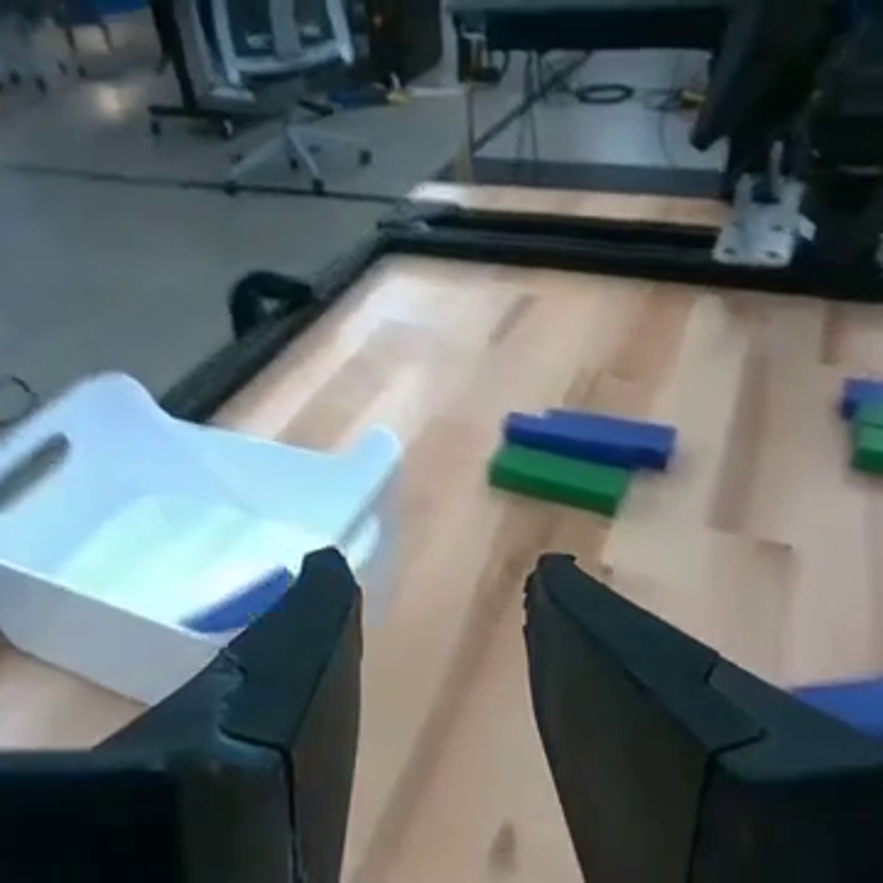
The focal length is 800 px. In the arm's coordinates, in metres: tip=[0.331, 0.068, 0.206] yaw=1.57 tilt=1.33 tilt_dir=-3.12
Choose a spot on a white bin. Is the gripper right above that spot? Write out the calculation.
White bin: pixel (160, 511)
Spot straight below the gripper: below the image
Error right in the image ≈ -0.155 m
Error up in the image ≈ 0.283 m
Image right, in the arm's axes = (cos(yaw), sin(yaw)) = (cos(1.57), sin(1.57)) = (0.001, 1.000)
Image up, in the arm's axes = (-sin(yaw), cos(yaw)) = (-1.000, 0.001)
Move = error right * image right + error up * image up = -0.155 * (0.001, 1.000) + 0.283 * (-1.000, 0.001) = (-0.283, -0.155) m
Goal = tip + move = (0.331, 0.068) + (-0.283, -0.155) = (0.048, -0.087) m
Length of the move = sqrt((-0.283)^2 + (-0.155)^2) = 0.323 m
Lined up (within 0.02 m)? 0.323 >= 0.02, so no
